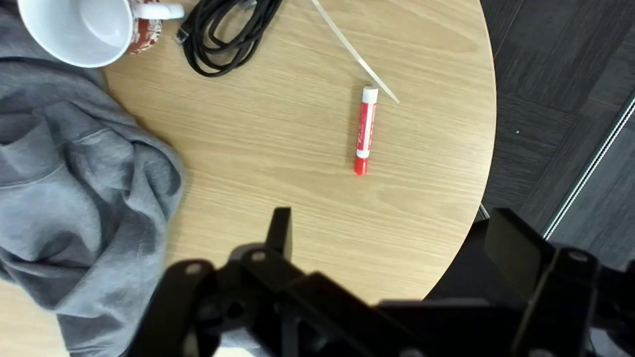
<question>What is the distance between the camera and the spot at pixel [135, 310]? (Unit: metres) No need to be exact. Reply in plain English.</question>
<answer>Roughly 0.49 m.</answer>
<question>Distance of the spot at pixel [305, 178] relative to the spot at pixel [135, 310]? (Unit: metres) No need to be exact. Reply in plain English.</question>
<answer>I'd say 0.29 m.</answer>
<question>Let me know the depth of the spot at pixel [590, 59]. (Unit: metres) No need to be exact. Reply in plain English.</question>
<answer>1.22 m from the camera.</answer>
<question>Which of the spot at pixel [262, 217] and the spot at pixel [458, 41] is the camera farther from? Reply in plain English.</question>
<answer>the spot at pixel [262, 217]</answer>
